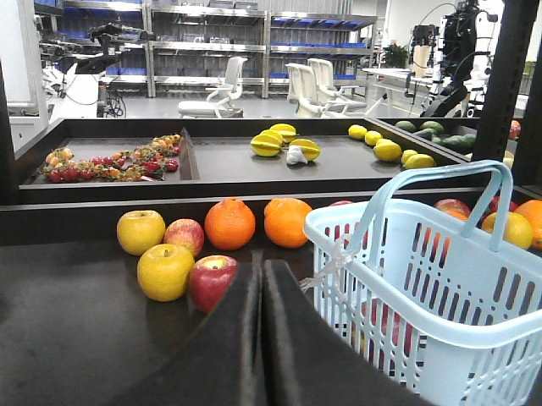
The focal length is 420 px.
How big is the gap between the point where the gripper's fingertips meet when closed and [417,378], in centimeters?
35.0

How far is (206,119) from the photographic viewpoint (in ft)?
5.131

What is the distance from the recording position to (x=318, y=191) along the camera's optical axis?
968 mm

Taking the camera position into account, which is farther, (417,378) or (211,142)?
(211,142)

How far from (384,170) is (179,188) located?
0.664m

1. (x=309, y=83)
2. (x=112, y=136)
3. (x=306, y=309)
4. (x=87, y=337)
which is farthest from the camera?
(x=309, y=83)

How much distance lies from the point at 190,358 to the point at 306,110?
307.3 cm

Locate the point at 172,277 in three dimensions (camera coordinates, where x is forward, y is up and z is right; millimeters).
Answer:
(588, -129, -127)

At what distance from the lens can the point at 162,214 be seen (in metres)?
0.789

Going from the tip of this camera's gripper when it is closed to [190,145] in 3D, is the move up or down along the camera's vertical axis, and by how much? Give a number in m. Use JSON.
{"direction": "up", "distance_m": 0.151}

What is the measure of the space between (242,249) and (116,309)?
25.4cm

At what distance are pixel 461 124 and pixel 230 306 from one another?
6.241ft

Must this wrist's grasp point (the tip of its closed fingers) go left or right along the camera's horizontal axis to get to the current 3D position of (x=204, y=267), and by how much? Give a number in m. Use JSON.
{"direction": "left", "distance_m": 0.081}

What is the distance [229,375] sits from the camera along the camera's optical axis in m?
0.065

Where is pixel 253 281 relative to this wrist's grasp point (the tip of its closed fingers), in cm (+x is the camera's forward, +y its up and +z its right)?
(-1.9, 0.7, -0.2)

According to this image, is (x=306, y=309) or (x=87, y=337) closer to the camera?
(x=306, y=309)

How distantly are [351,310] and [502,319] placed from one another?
180mm

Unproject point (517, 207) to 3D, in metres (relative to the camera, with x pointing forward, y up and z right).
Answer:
(0.884, -0.047, 0.530)

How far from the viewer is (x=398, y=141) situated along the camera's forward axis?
1433 mm

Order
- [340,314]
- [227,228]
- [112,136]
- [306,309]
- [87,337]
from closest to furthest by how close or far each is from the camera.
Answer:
1. [306,309]
2. [340,314]
3. [87,337]
4. [227,228]
5. [112,136]

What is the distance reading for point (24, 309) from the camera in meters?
0.585

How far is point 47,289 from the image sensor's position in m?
0.631

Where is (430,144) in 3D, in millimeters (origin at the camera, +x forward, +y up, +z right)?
(1322, 129, 526)

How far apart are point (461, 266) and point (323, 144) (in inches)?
41.07

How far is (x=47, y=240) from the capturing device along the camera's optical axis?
0.765m

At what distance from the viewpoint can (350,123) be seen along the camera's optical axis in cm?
168.9

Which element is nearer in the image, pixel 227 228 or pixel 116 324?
pixel 116 324
